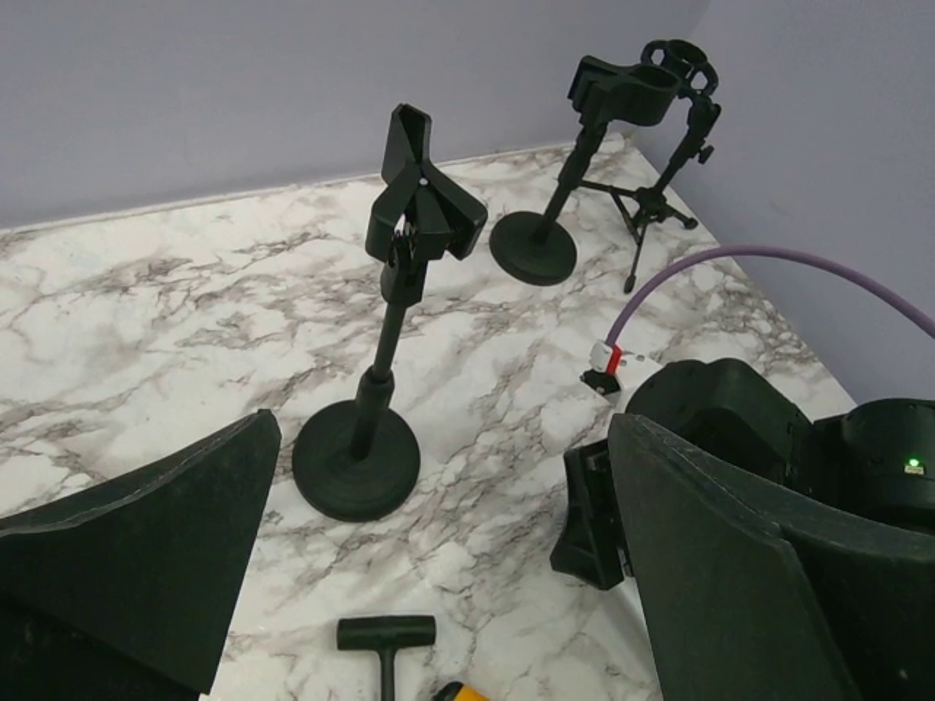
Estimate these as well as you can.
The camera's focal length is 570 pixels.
Query: How far forward must the end effector still travel before its fingertips come level with the stand seen at (355,456)?
Result: 165mm.
Query: How far left or right of the fingertips is the stand seen at (355,456)?
Result: 91mm left.
